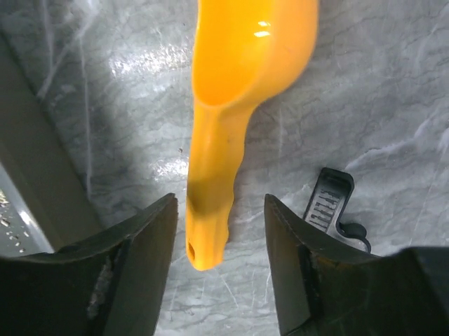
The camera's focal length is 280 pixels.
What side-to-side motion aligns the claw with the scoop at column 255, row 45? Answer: Something like 1.6 cm to the right.
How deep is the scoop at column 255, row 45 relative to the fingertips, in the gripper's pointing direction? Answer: Approx. 3.0 cm.
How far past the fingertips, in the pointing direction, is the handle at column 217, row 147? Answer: Looks like 1.4 cm.
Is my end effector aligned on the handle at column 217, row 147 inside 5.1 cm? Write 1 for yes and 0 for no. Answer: 1
